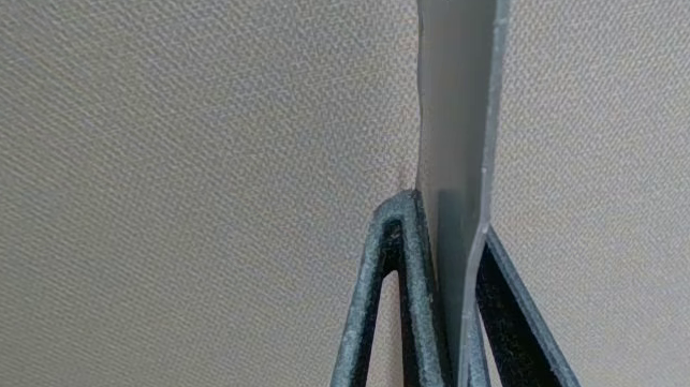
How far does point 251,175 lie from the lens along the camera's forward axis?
0.174 m

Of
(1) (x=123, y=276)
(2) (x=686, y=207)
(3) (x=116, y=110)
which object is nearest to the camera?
(3) (x=116, y=110)

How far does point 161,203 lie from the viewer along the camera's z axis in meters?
0.173

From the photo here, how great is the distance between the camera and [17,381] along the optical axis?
191 mm

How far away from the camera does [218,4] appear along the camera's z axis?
0.497 ft

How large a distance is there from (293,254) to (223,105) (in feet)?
0.155

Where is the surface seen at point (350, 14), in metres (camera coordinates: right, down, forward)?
(0.001, -0.040, 0.158)

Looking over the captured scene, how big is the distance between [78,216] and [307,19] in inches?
2.84

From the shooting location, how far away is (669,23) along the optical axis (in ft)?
0.577

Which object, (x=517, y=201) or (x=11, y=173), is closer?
(x=11, y=173)

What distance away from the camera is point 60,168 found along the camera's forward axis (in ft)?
0.534

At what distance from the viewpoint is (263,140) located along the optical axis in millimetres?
170

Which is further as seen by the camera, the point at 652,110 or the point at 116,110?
the point at 652,110

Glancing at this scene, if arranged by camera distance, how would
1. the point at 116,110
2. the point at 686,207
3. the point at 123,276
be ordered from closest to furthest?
the point at 116,110 < the point at 123,276 < the point at 686,207

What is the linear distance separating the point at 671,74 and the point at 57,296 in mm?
172

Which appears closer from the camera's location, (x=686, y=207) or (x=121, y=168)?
(x=121, y=168)

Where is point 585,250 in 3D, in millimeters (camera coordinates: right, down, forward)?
(75, 18, 212)

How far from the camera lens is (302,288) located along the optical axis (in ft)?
0.643

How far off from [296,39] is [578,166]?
0.291 feet

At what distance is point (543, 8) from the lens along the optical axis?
0.167 meters

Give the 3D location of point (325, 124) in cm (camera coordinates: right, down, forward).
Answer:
(-0.4, -1.6, 17.1)

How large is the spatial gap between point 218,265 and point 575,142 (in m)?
0.102

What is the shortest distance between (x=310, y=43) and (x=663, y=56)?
93 mm
